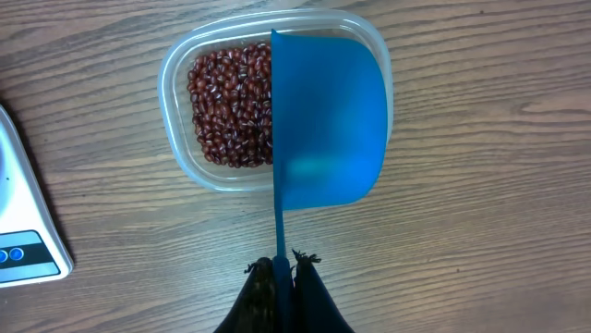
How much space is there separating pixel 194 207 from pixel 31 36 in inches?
7.70

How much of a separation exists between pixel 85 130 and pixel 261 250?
0.204 metres

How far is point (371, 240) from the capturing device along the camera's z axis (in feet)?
1.086

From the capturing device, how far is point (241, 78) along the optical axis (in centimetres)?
22.3

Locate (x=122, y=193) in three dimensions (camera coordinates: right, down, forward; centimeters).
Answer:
(-16.6, 2.8, 29.0)

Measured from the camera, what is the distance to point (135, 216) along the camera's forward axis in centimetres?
29.8

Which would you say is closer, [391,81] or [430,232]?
[391,81]

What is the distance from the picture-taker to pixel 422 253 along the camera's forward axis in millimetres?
343

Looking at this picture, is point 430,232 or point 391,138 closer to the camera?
point 391,138

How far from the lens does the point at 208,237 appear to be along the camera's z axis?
1.023ft

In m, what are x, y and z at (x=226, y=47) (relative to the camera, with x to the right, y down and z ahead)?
(-0.048, -0.085, 0.216)

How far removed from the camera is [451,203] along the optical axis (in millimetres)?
327

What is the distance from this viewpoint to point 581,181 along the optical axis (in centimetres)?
33.3

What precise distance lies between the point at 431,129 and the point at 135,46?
284 millimetres

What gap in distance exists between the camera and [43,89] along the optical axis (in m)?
0.255

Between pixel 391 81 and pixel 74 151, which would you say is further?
pixel 74 151

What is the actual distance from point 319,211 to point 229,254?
10.7cm

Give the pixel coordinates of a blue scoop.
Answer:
(328, 121)
